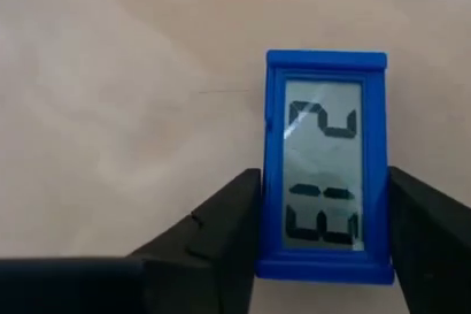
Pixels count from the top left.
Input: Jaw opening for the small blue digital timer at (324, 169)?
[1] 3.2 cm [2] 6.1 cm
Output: [1] 3.2 cm
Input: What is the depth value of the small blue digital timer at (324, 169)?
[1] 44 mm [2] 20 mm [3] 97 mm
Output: [3] 97 mm
